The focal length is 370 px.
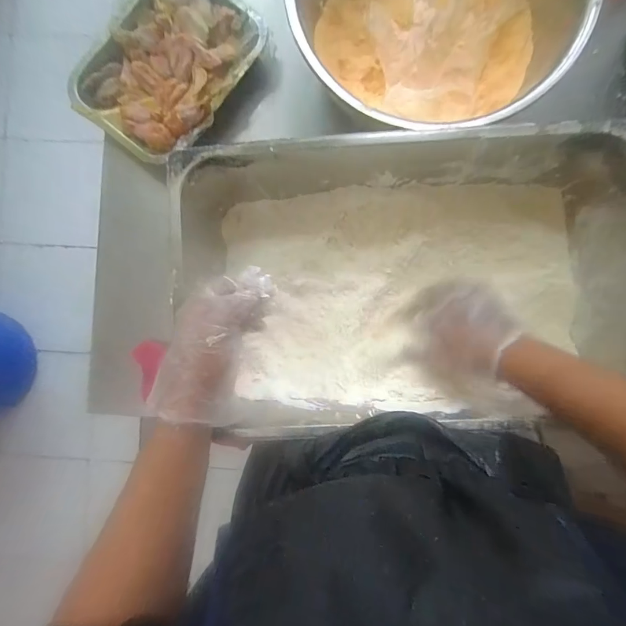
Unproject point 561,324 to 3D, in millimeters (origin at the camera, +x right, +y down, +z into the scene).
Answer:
(350, 16, 506)

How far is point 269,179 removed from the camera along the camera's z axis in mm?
479

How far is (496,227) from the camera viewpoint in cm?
51.3

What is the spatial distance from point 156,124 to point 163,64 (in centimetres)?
11.4

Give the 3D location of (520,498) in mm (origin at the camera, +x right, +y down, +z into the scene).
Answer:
(148, 132, 256)

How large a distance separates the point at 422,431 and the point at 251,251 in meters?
0.352

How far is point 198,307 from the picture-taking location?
34.3 centimetres

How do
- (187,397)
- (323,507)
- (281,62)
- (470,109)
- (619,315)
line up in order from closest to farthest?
(323,507) < (187,397) < (619,315) < (470,109) < (281,62)

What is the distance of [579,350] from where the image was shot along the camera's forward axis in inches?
19.23

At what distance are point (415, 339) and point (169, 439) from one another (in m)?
0.304

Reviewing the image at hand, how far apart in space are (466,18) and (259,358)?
0.547 meters

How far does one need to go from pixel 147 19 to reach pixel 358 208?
0.415 meters

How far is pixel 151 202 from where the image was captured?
2.039ft

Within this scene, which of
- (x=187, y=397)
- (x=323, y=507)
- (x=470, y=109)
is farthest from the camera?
(x=470, y=109)

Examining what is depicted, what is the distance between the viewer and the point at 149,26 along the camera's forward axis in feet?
1.805

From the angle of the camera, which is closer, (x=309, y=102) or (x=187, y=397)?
(x=187, y=397)

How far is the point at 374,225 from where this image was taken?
1.767ft

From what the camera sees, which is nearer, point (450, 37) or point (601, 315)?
point (601, 315)

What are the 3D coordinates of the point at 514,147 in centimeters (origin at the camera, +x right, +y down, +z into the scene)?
(23.0, -18.9, 41.3)

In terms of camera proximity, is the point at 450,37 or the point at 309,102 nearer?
the point at 450,37

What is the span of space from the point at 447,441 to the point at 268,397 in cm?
25.3

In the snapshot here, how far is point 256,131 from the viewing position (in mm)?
599

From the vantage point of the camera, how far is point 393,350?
484mm
